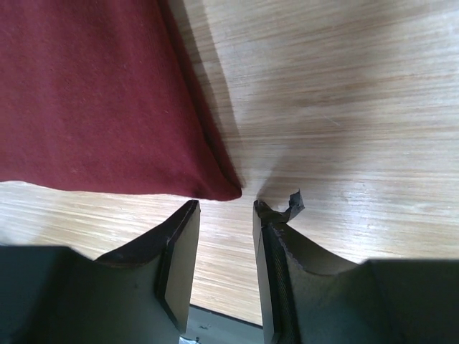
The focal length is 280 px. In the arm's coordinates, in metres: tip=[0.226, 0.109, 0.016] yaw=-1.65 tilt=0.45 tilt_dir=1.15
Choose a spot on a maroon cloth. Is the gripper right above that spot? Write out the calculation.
Maroon cloth: at (105, 114)
Going straight down, the gripper lands at: (226, 203)
Offset right in the image ~ -0.067 m
Offset up in the image ~ 0.039 m
Image right, in the arm's axes = (cos(yaw), sin(yaw)) = (cos(-1.65), sin(-1.65)) = (-0.079, -0.997)
Image up, in the arm's axes = (-sin(yaw), cos(yaw)) = (0.997, -0.079)
Move = offset right * image right + offset up * image up = -0.067 * (-0.079, -0.997) + 0.039 * (0.997, -0.079) = (0.044, 0.064) m
Goal = tip + move = (0.226, 0.109) + (0.044, 0.064) = (0.270, 0.173) m
Length of the move = sqrt(0.044**2 + 0.064**2) = 0.078 m
Lined up (within 0.02 m)? 0.078 >= 0.02, so no
